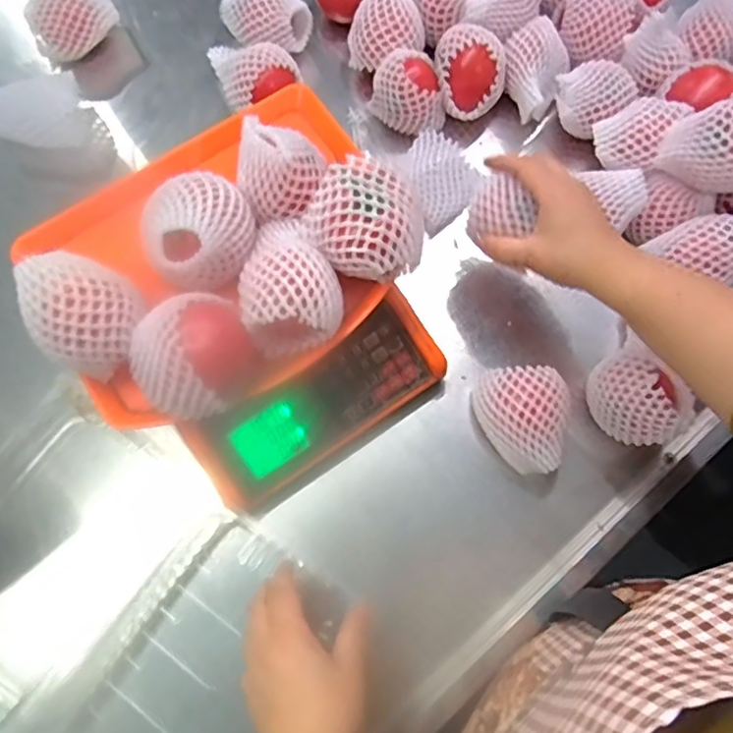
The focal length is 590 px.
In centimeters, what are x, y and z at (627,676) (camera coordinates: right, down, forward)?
(9.6, 11.4, 21.8)

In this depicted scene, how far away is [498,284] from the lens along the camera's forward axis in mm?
641

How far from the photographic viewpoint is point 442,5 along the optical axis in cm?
61.3

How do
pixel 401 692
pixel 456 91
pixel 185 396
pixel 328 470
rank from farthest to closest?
pixel 456 91 → pixel 328 470 → pixel 401 692 → pixel 185 396

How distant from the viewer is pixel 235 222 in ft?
1.443

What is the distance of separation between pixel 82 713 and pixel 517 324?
1.759 ft

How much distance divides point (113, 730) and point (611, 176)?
65.6 centimetres

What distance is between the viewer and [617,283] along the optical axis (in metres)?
0.446

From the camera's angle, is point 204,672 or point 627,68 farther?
point 627,68

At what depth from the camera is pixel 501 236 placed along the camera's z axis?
1.641 feet

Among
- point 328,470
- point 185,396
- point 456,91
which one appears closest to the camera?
point 185,396

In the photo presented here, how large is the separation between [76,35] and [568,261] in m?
0.576

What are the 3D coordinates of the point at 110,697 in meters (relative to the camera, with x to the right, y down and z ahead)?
(-0.214, 0.277, 0.497)

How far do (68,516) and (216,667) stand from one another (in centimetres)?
19.1

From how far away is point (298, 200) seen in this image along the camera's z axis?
0.453m

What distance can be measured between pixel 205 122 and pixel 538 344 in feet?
1.432

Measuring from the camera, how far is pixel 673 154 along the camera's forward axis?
1.768ft

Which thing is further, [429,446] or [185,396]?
[429,446]

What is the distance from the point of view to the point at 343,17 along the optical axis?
661mm

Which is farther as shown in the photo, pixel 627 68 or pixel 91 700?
pixel 627 68

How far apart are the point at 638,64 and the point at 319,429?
0.492 meters

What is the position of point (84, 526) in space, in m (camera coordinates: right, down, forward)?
(-0.253, 0.144, 0.534)

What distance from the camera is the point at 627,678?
0.216 metres
